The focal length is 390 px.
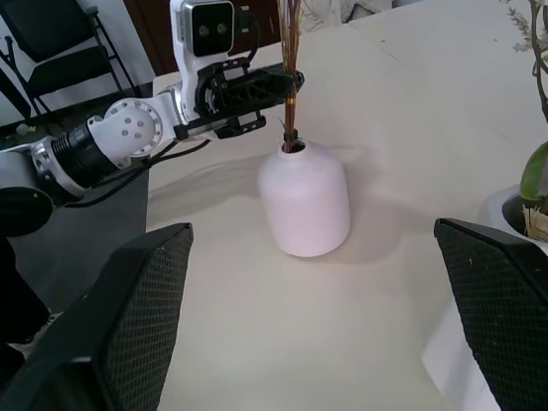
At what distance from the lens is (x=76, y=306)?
0.211ft

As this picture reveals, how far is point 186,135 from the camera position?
0.355 metres

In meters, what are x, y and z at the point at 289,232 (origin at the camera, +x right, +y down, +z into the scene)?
(0.014, 0.024, 0.344)

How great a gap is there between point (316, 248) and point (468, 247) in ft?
0.862

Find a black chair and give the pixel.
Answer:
(42, 30)

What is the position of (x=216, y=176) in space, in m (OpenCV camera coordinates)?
(-0.070, -0.036, 0.484)

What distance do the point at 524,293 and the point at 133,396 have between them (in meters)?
0.069

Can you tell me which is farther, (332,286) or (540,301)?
(332,286)

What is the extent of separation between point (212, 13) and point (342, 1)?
3.297ft

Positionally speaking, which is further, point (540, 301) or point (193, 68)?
point (193, 68)

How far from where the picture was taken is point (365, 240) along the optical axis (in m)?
0.368

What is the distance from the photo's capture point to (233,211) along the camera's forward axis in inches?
17.00

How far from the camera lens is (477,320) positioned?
3.23 inches

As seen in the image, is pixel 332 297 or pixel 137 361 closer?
pixel 137 361

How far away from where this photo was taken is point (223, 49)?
34.0cm

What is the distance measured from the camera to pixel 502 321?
0.073 meters

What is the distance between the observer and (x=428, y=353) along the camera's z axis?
26.8 cm
